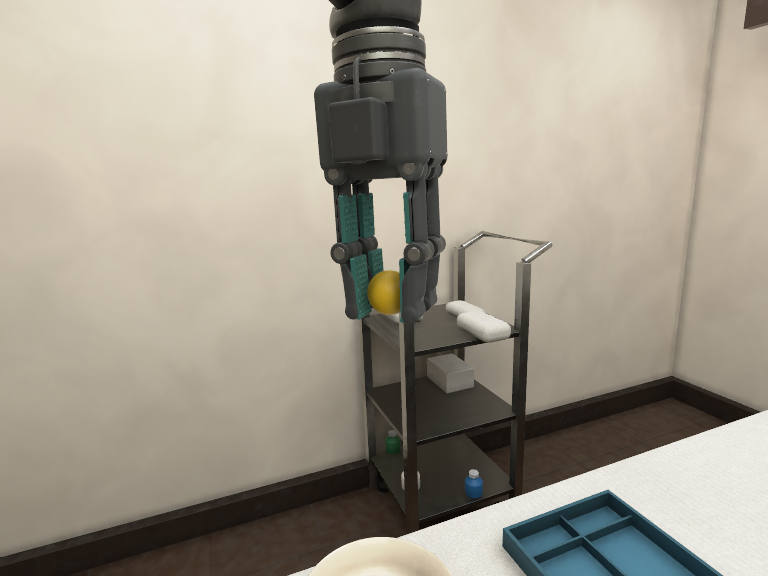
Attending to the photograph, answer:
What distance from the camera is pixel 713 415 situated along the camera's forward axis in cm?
240.0

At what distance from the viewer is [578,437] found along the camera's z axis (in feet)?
7.414

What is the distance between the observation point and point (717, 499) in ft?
2.122

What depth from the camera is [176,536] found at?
66.23 inches

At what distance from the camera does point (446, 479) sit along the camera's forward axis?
69.34 inches

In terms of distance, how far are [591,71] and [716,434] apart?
1.750 metres

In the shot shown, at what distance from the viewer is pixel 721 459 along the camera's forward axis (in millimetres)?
735

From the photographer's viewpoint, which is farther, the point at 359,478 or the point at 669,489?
the point at 359,478

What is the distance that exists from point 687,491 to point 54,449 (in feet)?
5.924

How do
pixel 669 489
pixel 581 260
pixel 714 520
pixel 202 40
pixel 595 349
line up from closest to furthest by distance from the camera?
pixel 714 520 → pixel 669 489 → pixel 202 40 → pixel 581 260 → pixel 595 349

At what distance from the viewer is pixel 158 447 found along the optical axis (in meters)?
1.639

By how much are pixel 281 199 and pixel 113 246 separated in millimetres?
568

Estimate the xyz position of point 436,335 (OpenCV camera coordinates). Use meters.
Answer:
(0.182, 0.165, 1.545)

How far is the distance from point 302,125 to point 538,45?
1077 mm

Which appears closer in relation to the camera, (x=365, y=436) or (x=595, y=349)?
(x=365, y=436)

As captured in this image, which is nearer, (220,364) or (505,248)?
(220,364)

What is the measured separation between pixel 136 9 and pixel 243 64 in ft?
1.074

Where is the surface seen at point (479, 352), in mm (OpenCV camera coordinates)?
(449, 303, 2091)

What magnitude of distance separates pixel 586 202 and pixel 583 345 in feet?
2.434

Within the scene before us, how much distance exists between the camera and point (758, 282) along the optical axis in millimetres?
2167

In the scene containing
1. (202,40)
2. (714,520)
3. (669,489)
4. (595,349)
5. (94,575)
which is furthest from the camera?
(595,349)

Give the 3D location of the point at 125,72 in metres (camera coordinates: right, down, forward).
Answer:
(-0.796, -0.663, 1.369)

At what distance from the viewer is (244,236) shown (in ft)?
5.238
